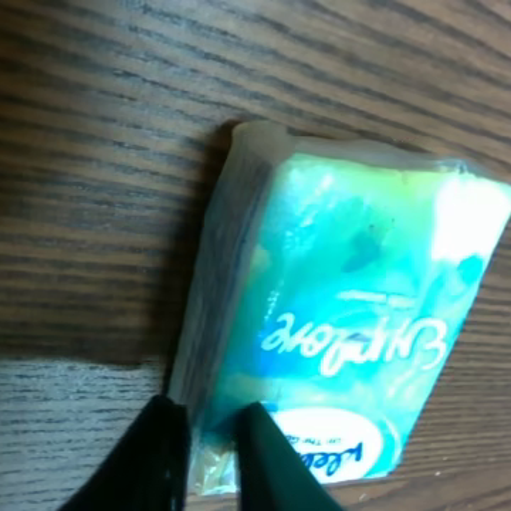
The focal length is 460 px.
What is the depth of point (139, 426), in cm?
7.7
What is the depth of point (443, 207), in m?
0.084
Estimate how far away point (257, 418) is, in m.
0.082
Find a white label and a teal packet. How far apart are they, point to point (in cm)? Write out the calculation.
White label: pixel (332, 435), depth ≈ 9.6 cm
Teal packet: pixel (354, 226), depth ≈ 8.0 cm
Gap in the image plane ≈ 4.3 cm
Depth gap = 9.6 − 8.0 = 1.6 cm
Distance = √(gap in the image plane² + depth gap²) = √(4.3² + 1.6²) = 4.6 cm
